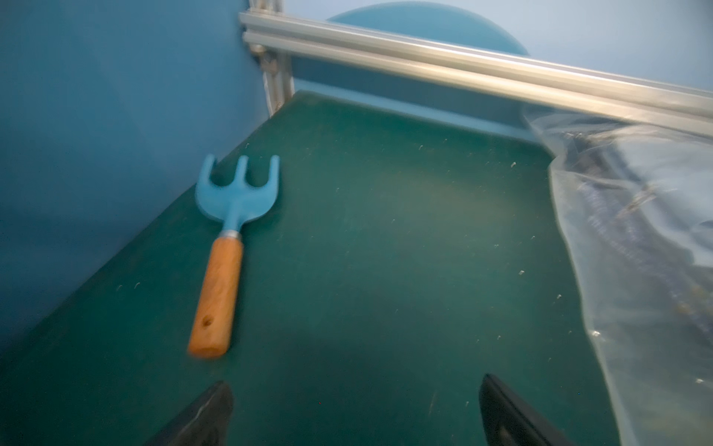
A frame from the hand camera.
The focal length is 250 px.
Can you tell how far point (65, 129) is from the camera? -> 21.4 cm
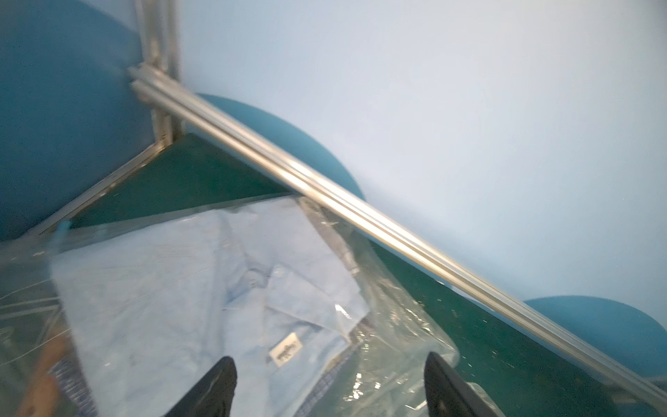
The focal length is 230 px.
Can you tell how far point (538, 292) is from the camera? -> 45.9 cm
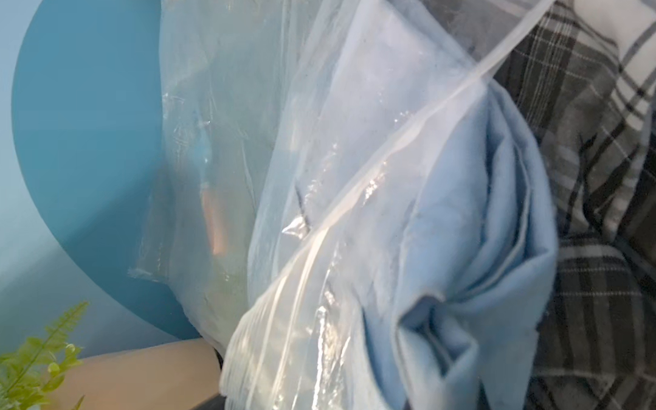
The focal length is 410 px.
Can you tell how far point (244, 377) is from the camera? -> 21.6 cm
